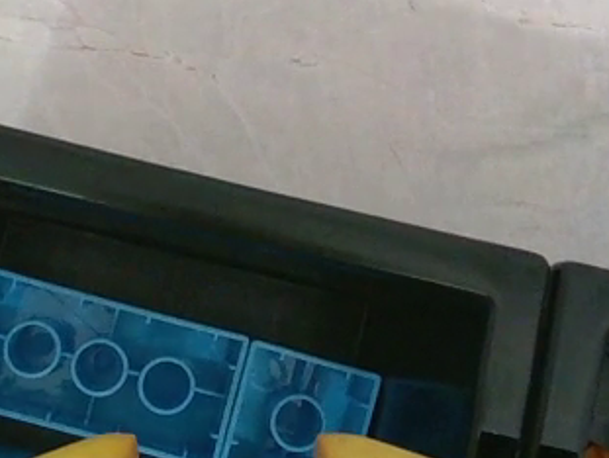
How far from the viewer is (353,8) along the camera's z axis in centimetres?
21.7

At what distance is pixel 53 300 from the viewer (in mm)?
174

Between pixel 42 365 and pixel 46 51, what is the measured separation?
0.279ft

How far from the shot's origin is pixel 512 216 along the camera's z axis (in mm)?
220

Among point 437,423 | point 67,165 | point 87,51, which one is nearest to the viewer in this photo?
point 67,165

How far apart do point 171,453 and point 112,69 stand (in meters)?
0.101

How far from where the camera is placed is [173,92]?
207 millimetres

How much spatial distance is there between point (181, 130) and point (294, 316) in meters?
0.059

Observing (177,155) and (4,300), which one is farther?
(177,155)

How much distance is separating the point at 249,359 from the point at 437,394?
0.045m

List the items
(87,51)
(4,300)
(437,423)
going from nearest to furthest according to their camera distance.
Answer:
(437,423), (4,300), (87,51)

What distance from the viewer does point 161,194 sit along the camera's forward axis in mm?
127

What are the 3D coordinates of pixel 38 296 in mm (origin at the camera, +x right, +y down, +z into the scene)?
(-61, 16, 173)

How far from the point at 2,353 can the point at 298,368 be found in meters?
0.068

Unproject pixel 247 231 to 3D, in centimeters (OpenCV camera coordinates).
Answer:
(-1.0, 0.0, 13.0)

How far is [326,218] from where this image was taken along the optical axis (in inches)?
5.21

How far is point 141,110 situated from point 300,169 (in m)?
0.046

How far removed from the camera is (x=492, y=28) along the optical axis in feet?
0.734

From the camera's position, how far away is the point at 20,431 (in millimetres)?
187

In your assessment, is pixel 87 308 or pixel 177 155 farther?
pixel 177 155

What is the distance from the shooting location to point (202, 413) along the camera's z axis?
0.588 feet

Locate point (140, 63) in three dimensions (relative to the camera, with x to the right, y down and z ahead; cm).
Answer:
(-4.5, -4.5, 20.6)

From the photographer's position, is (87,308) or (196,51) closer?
(87,308)
